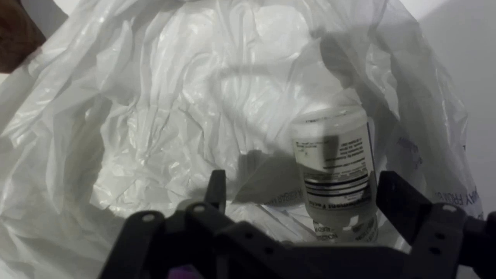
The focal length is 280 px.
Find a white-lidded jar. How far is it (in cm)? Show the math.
Position in the image: (329, 131)
Edge pixels: (299, 173), (373, 162)
Size in pixels = √((373 - 299)² + (173 - 162)²) = 75 px
True size ≈ 4.2 cm
Depth = focal length × true size / size in pixels = 280 × 4.2 / 75 = 15.7 cm
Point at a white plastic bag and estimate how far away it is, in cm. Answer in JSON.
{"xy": [157, 96], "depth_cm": 19.3}
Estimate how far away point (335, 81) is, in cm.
18.8
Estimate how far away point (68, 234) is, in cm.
18.7
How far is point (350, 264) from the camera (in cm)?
8.7
